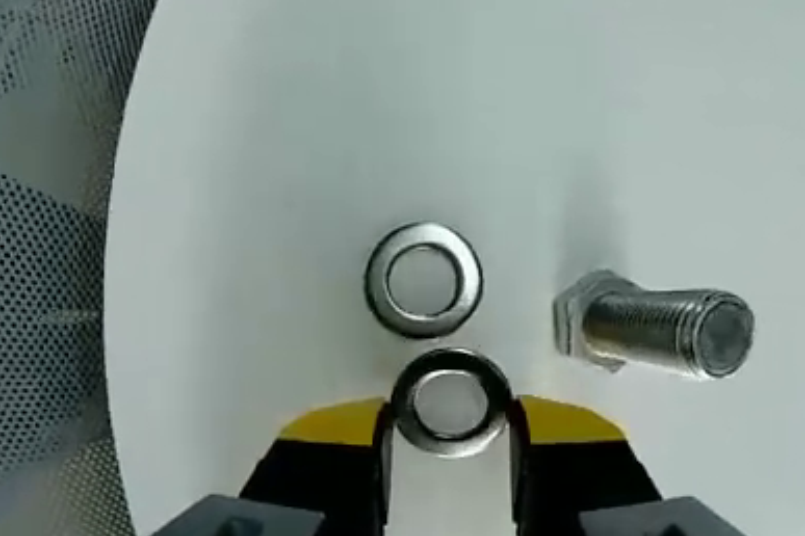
Judging by the image, how wide do you think the washer at (427, 233) is?
A. 60 mm
B. 99 mm
C. 37 mm
D. 160 mm

C. 37 mm

How far is the washer at (427, 233) from me, looking through this camera?
A. 48 mm
B. 82 mm
C. 141 mm

C. 141 mm

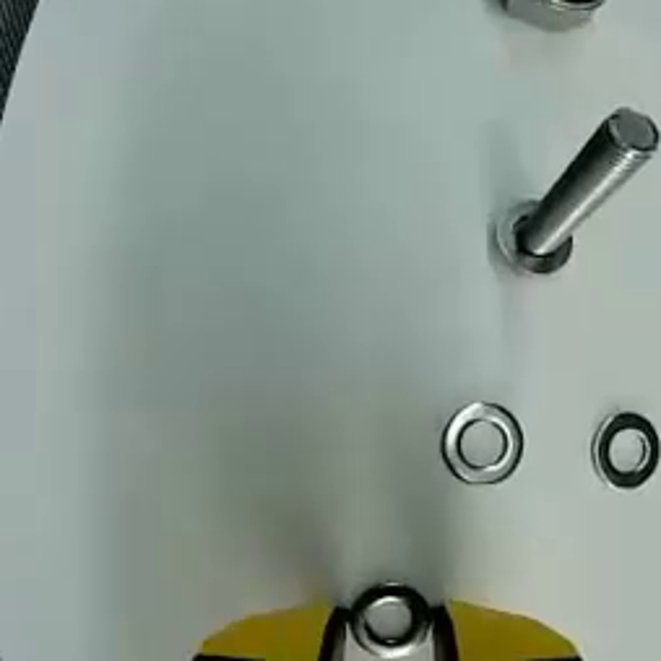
Judging by the image, how wide do you think the small metal washer at (493, 415) is?
A. 42 mm
B. 19 mm

B. 19 mm

How far is the small metal washer at (493, 415) from me, looking through this camera?
A. 39 mm
B. 87 mm
C. 58 mm
D. 129 mm

D. 129 mm

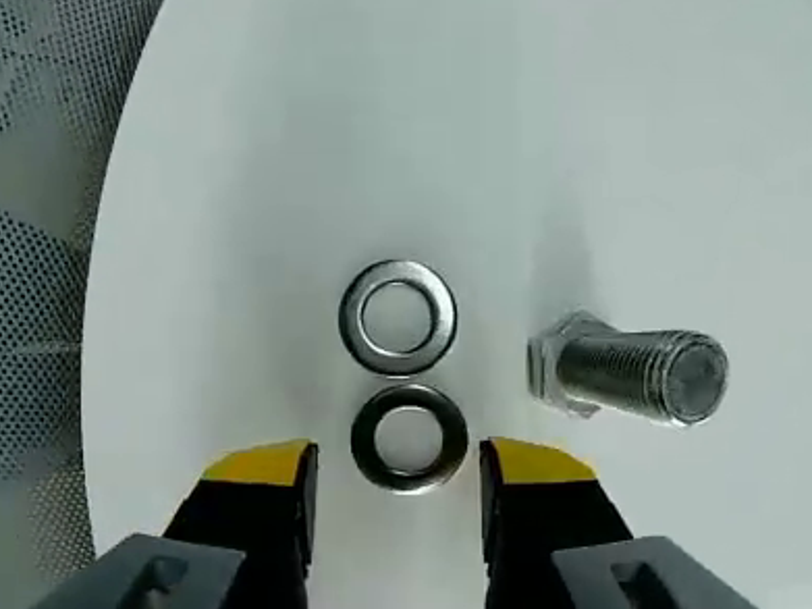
How far is the washer at (389, 273) from me, looking through this camera?
A. 235 mm
B. 140 mm

B. 140 mm

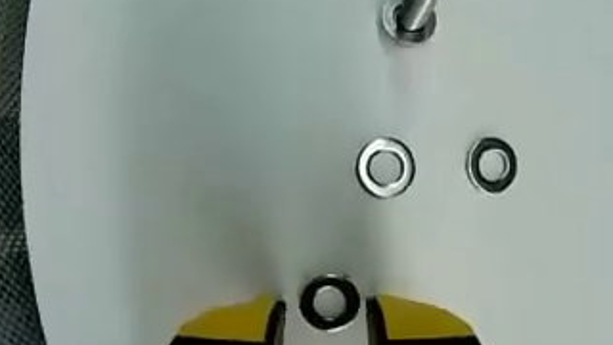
How far is the small metal washer at (385, 144) from me, looking through this camera?
A. 60 mm
B. 134 mm
C. 90 mm
D. 41 mm

B. 134 mm

